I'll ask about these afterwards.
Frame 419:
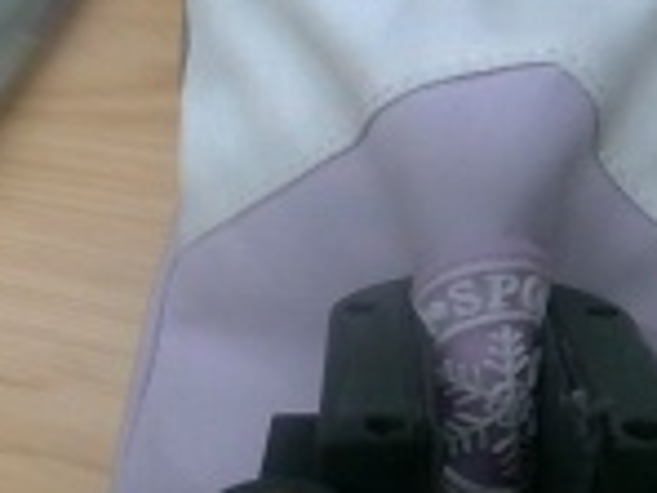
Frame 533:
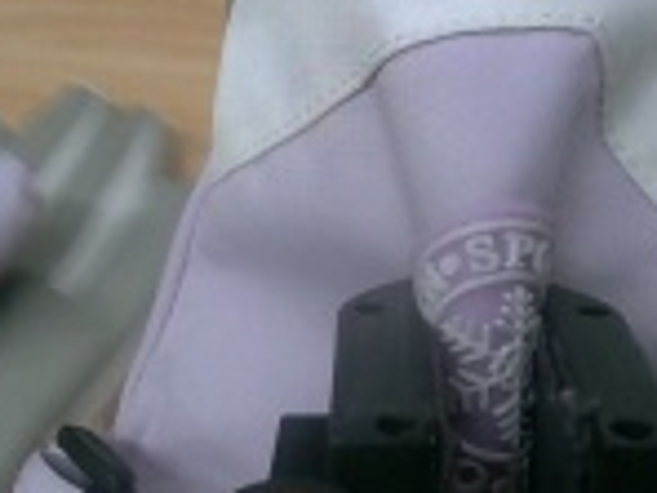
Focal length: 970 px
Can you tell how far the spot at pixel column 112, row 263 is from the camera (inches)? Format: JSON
{"result_in": 11.6}
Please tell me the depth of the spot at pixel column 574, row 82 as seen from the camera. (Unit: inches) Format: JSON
{"result_in": 3.8}
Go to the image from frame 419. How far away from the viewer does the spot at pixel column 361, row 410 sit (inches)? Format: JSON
{"result_in": 3.1}
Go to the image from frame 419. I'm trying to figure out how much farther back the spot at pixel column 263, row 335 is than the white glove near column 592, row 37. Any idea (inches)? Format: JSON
{"result_in": 1.1}
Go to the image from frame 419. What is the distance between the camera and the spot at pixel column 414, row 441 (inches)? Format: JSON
{"result_in": 2.9}
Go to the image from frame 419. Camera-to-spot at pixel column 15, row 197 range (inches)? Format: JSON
{"result_in": 9.8}
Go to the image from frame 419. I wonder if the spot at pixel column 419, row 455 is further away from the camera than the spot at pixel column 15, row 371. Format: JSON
{"result": false}
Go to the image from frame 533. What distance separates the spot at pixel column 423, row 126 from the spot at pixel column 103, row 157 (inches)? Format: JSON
{"result_in": 9.6}
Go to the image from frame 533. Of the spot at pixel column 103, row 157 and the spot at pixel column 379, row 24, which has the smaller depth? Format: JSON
{"result": "spot at pixel column 379, row 24"}
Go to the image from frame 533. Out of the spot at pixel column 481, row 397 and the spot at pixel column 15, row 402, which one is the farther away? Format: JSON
{"result": "spot at pixel column 15, row 402"}
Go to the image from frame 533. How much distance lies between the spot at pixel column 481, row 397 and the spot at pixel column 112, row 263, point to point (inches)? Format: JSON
{"result_in": 8.6}
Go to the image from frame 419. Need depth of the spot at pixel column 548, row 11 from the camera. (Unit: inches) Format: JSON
{"result_in": 4.1}
